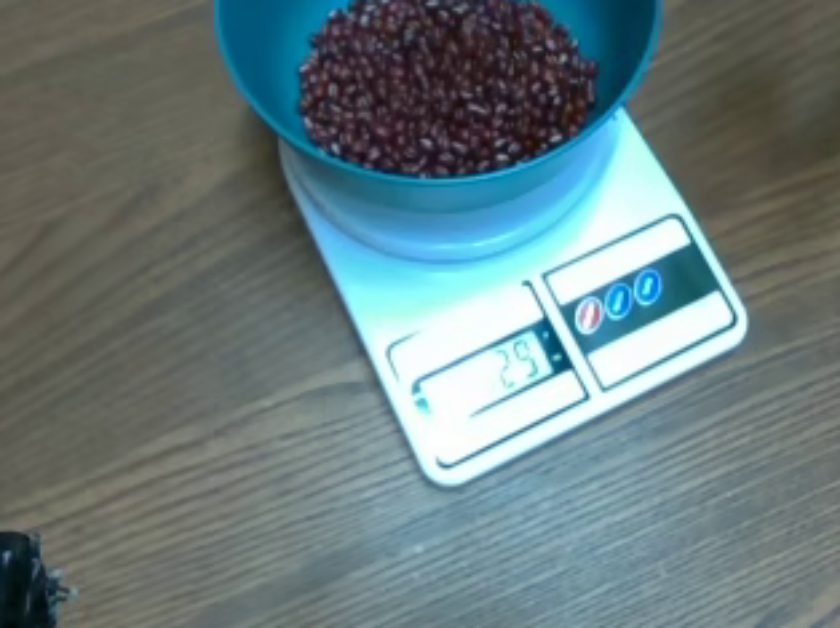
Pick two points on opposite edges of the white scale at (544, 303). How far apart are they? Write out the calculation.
Actual size ≈ 15.0 cm
Opposite edges: (355, 322), (665, 177)
Apparent size = √((665 - 355)² + (322 - 177)²) = 342 px
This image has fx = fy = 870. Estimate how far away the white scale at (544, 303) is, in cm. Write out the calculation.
Depth = focal length · actual size / apparent size = 870 · 15.0 / 342 = 38.2 cm
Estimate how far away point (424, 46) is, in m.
0.380
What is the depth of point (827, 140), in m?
0.420
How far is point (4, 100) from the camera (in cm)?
42.6
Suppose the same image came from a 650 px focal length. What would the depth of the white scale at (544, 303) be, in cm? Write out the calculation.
Depth = focal length · actual size / apparent size = 650 · 15.0 / 342 = 28.5 cm
